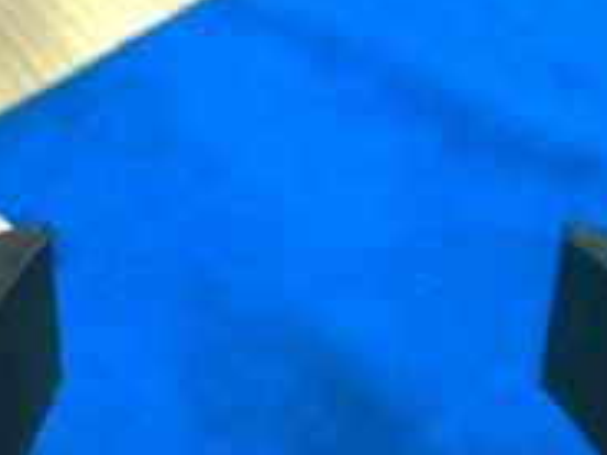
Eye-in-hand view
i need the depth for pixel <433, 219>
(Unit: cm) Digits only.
18.1
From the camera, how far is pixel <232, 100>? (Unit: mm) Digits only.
197
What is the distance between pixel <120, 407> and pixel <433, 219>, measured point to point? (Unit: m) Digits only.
0.087
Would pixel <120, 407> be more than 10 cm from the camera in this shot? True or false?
True.
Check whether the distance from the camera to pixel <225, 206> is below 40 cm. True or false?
True.
